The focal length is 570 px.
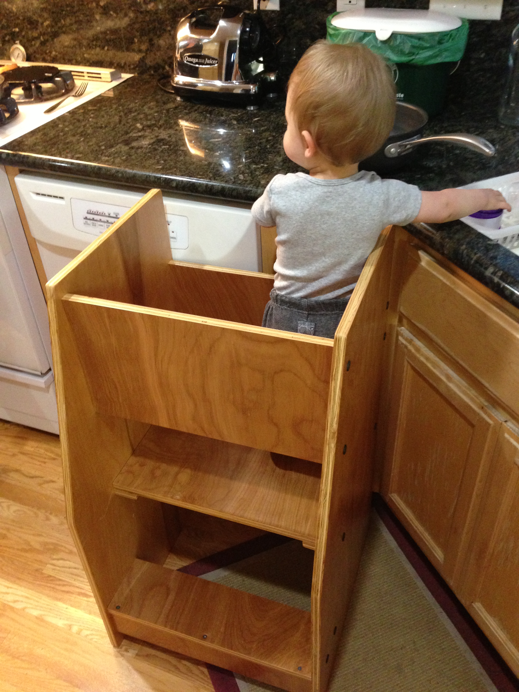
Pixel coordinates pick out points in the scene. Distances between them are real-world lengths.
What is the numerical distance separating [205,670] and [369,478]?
559 mm

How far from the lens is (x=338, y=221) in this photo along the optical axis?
2.87 ft

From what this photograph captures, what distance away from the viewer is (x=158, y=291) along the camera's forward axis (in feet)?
3.79

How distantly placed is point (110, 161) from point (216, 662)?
1063 mm

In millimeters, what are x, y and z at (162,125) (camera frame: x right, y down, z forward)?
(-228, -516, 1343)

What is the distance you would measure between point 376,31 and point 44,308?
105cm

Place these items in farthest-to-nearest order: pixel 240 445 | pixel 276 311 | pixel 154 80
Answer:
pixel 154 80
pixel 240 445
pixel 276 311

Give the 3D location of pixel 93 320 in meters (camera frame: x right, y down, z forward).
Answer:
(-0.26, -0.04, 0.89)

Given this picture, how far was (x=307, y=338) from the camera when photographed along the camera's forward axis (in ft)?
2.61

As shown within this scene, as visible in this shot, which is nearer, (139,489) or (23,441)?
(139,489)

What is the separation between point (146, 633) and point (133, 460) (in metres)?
0.38

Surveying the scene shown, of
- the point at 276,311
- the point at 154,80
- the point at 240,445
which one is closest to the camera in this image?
the point at 276,311

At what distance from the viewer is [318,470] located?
1133 mm

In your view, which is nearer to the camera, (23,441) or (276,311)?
(276,311)

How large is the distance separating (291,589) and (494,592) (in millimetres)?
487

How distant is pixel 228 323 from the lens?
827 millimetres

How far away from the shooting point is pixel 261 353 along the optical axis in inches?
32.7

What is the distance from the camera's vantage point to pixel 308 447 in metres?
0.93

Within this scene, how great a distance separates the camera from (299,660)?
1117 mm

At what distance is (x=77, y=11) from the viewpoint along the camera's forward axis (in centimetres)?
159

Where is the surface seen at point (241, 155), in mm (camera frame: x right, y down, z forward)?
(-37, -395, 1187)

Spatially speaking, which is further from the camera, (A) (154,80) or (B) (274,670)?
(A) (154,80)

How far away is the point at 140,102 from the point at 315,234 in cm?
83
